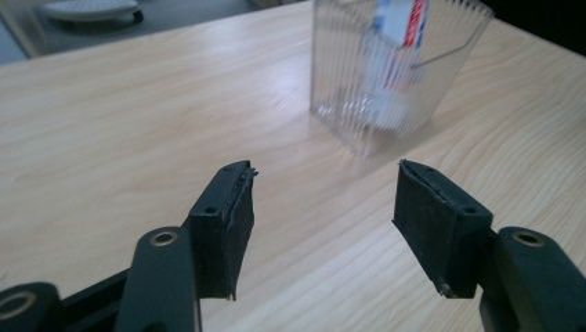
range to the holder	20.3 cm
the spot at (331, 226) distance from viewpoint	21.8 cm
